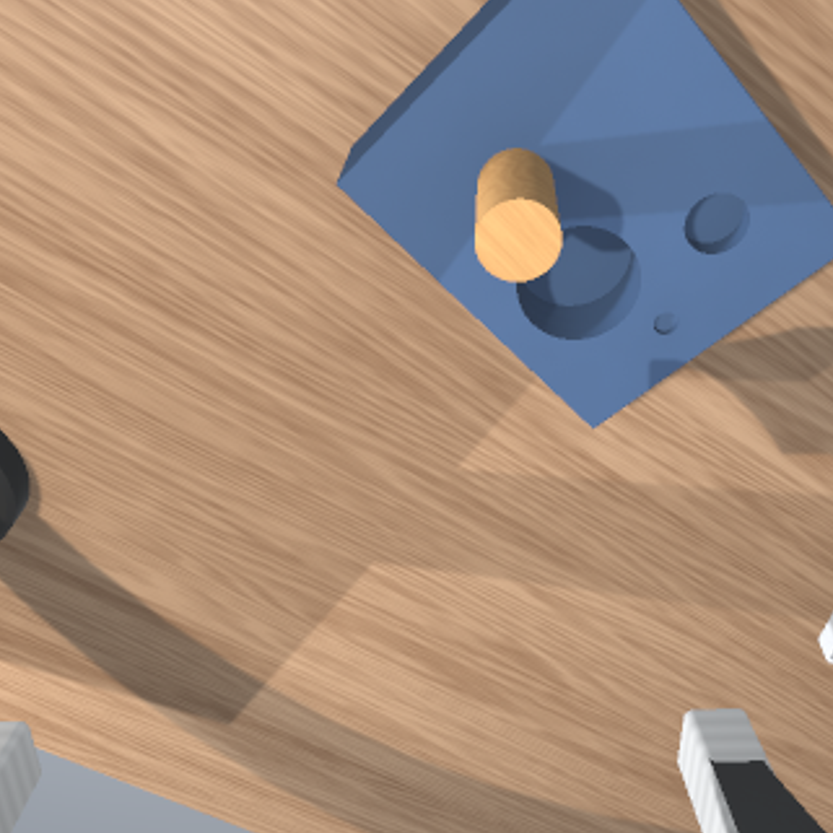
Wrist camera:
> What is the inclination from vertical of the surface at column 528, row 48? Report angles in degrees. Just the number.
90
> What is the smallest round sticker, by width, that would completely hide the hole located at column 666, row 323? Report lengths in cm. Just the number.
1
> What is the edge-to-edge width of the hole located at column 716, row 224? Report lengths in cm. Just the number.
2
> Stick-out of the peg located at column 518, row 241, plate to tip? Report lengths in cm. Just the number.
5
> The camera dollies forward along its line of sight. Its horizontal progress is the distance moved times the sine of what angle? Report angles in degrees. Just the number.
34
